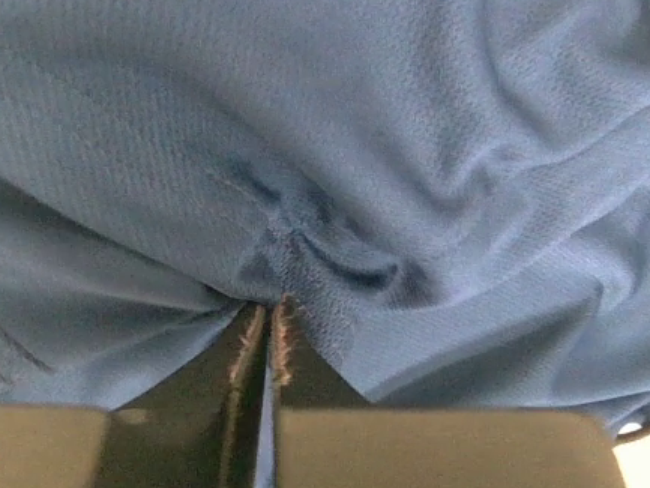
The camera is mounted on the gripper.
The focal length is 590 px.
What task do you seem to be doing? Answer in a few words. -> Handling a piece of fabric
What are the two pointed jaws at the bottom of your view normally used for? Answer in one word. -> Gripping
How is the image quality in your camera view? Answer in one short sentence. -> The image is somewhat soft and grainy.
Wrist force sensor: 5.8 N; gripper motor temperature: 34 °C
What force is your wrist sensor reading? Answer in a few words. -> 5.8 N
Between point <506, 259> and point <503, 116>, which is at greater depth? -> point <506, 259>
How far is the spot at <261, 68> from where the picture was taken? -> 0.114m
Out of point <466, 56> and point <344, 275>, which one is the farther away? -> point <344, 275>
